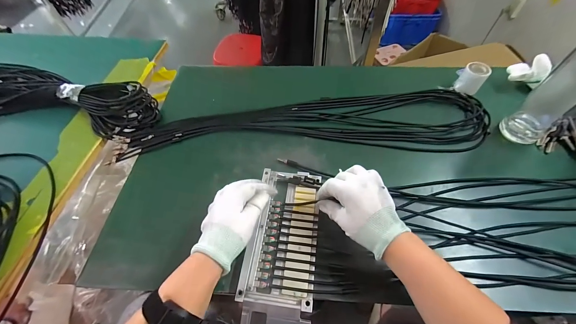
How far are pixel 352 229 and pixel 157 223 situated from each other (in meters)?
0.311

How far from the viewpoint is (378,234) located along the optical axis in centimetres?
28.7

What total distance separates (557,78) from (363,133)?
30.5 centimetres

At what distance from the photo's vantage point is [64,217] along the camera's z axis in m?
0.459

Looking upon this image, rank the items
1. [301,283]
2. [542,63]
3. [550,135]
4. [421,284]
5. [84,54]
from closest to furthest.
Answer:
1. [421,284]
2. [301,283]
3. [550,135]
4. [542,63]
5. [84,54]

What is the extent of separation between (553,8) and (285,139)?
1382mm

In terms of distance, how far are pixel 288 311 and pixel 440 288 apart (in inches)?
6.97

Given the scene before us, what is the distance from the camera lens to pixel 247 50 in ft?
4.279

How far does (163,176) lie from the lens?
0.439 m

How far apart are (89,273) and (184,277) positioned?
0.183 metres

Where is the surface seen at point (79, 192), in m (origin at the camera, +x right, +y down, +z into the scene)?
(-0.410, 0.061, 0.483)

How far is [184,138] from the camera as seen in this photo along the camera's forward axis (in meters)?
0.491

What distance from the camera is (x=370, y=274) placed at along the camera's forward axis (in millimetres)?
327

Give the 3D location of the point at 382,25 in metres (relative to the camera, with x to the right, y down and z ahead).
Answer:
(0.384, -0.555, 1.001)

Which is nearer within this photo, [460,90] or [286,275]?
[286,275]

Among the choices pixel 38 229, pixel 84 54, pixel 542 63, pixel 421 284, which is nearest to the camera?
pixel 421 284

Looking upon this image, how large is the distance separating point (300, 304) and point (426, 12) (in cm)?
215.4

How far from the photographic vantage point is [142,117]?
19.29 inches

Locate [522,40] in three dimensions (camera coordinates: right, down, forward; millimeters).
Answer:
(1129, -585, 1186)

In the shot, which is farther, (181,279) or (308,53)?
(308,53)

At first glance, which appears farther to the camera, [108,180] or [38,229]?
[108,180]

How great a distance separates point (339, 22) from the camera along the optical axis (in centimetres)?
201.5

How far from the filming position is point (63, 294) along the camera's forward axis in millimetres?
601
